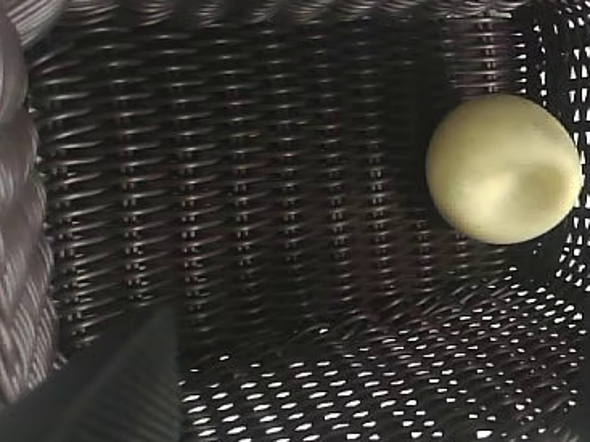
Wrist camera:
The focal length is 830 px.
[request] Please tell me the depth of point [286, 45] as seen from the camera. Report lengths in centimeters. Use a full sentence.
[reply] The distance from the camera to point [286, 45] is 29.4 centimetres.
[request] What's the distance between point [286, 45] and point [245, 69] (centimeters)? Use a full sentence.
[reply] Point [245, 69] lies at a distance from point [286, 45] of about 1.8 centimetres.
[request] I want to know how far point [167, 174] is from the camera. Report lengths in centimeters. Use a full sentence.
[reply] In camera coordinates, point [167, 174] has a depth of 28.4 centimetres.
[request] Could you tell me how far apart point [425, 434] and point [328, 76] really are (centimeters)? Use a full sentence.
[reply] The 3D distance between point [425, 434] and point [328, 76] comes to 13.0 centimetres.
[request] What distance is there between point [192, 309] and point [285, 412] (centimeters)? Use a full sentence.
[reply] A string stretched from point [192, 309] to point [285, 412] would measure 4.8 centimetres.
